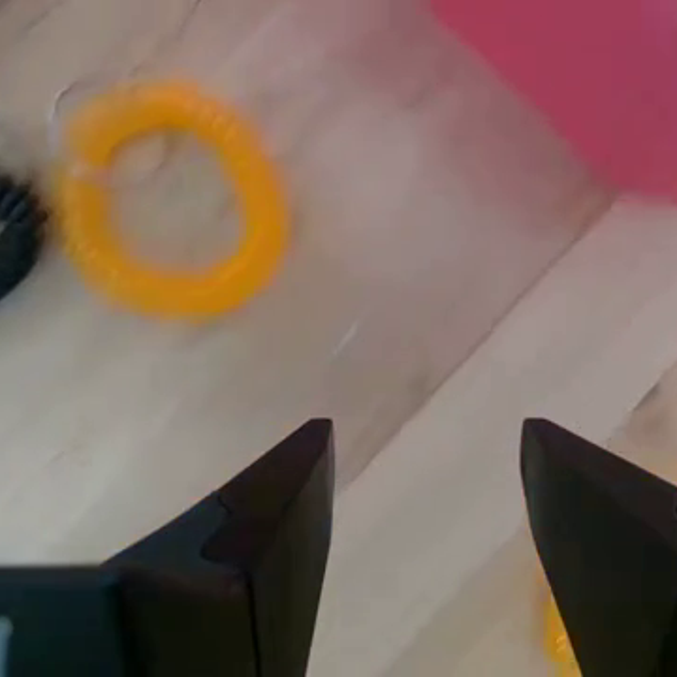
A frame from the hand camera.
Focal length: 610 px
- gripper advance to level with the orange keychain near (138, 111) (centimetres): 4.9
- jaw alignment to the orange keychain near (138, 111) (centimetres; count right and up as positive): -6.4, +5.8
